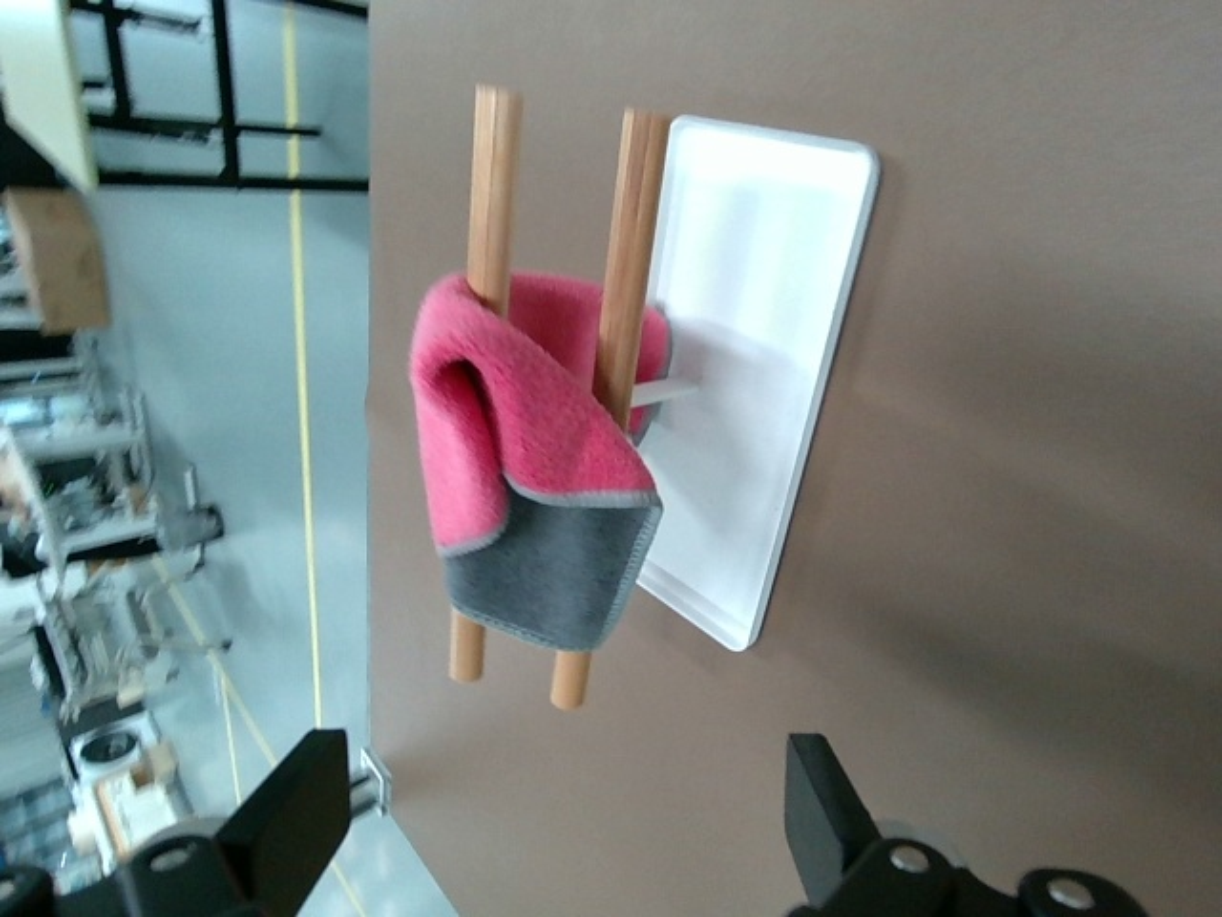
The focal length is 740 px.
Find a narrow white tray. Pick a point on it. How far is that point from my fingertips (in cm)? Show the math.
Where the fingertips would meet: at (570, 746), depth: about 16.4 cm
Narrow white tray: at (766, 209), depth: about 31.3 cm
Ahead = object depth - fingertip depth = 31.3 - 16.4 = 14.9 cm
Right of the fingertips: about 7.4 cm
Down from the fingertips: about -17.1 cm
Total distance = sqrt(ahead^2 + right^2 + down^2) = sqrt(14.9^2 + 7.4^2 + (-17.1)^2) = 23.9 cm
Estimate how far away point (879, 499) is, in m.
0.307
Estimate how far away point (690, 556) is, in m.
0.392
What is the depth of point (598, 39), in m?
0.362
